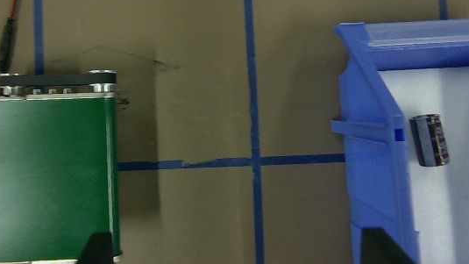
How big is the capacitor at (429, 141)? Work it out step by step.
Real size: about 5.8 cm
Edge pixels: (424, 115), (435, 165)
Size in pixels = sqrt((435 - 424)^2 + (165 - 115)^2) = 51 px
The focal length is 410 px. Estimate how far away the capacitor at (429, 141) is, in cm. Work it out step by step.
Depth = focal length * real size / size in pixels = 410 * 5.8 / 51 = 46.6 cm
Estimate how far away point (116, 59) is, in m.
0.456
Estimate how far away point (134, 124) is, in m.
0.455
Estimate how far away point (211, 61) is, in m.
0.463
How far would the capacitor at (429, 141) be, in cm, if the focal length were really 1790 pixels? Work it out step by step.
Depth = focal length * real size / size in pixels = 1790 * 5.8 / 51 = 203.6 cm
